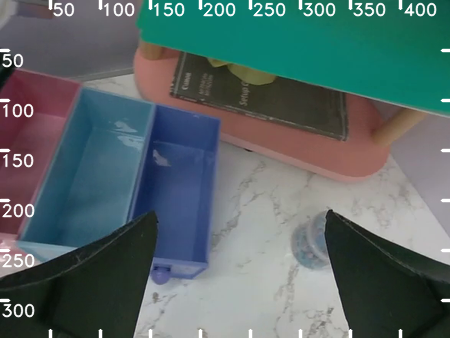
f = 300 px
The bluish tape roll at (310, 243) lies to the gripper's right.
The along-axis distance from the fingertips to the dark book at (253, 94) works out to 11.0 inches.
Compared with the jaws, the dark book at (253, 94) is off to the right.
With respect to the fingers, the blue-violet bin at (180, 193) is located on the left.
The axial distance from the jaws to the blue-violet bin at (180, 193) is 5.6 inches.
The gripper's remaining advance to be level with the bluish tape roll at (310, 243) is 3.1 inches.
